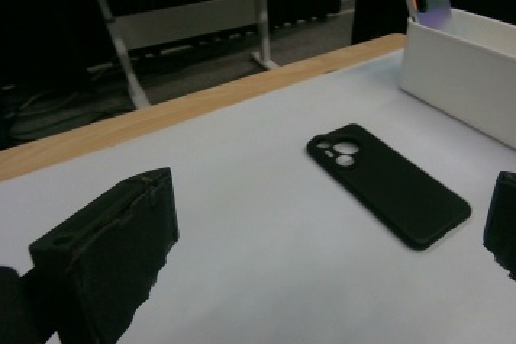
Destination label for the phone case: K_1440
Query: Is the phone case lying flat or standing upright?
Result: The phone case is lying flat.
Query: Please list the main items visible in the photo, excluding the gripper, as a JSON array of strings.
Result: ["black phone case", "white bin", "table with a white surface and wooden edge", "cables on the floor"]
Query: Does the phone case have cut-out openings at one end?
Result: Yes, the phone case has cut-out openings at one end.
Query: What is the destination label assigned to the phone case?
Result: The destination label assigned to the phone case is K_1440.
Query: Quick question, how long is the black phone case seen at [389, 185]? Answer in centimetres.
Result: 15.5 cm.
